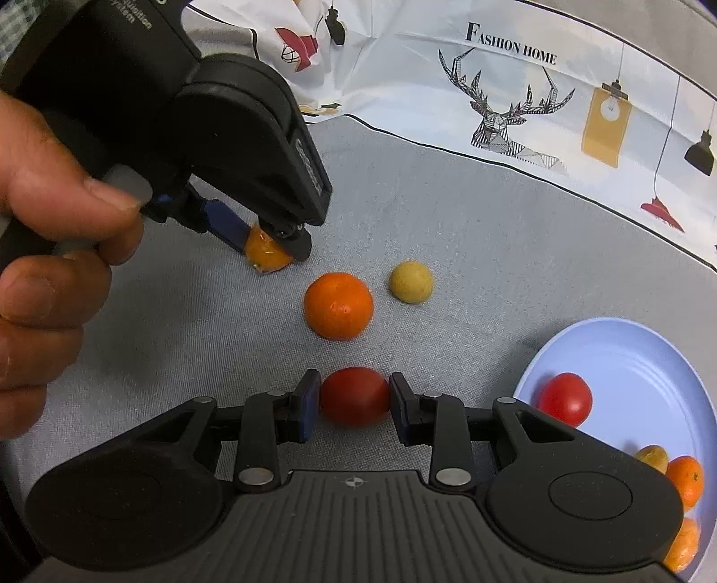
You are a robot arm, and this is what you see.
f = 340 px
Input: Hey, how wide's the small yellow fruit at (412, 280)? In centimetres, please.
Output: 2.7 cm.
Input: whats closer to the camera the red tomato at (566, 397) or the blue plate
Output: The red tomato.
